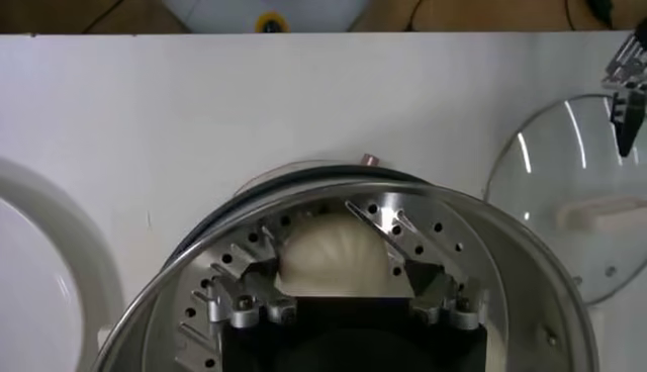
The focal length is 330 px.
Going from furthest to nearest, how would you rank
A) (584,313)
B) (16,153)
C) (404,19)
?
1. (404,19)
2. (16,153)
3. (584,313)

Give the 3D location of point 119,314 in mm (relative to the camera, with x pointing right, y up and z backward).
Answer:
(-229, -140, -362)

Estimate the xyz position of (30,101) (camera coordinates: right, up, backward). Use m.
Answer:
(-0.288, 0.083, -0.319)

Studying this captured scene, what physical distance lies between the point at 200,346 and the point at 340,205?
0.453 feet

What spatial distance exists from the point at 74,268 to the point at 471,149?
457 millimetres

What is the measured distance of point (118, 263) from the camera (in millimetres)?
354

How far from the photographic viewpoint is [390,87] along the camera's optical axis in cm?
37.7

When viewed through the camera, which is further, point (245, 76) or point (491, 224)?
point (245, 76)

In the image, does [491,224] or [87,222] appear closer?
[491,224]

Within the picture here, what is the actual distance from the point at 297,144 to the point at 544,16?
120.6cm

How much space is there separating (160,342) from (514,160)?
1.375 ft

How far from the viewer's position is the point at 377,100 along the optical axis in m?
0.377

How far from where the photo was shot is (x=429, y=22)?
105.1 cm

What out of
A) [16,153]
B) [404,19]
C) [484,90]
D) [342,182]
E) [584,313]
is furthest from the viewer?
[404,19]

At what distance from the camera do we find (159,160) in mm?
346

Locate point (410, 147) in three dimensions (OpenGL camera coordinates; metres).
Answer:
(0.098, 0.047, -0.389)

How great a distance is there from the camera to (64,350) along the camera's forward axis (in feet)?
1.124

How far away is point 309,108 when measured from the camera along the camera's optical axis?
1.200 feet

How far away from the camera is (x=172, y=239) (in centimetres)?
35.9

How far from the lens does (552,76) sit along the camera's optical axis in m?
0.406

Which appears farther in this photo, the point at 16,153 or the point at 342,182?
the point at 16,153

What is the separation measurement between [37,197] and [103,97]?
4.78 inches

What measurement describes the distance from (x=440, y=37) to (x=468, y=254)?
256 mm
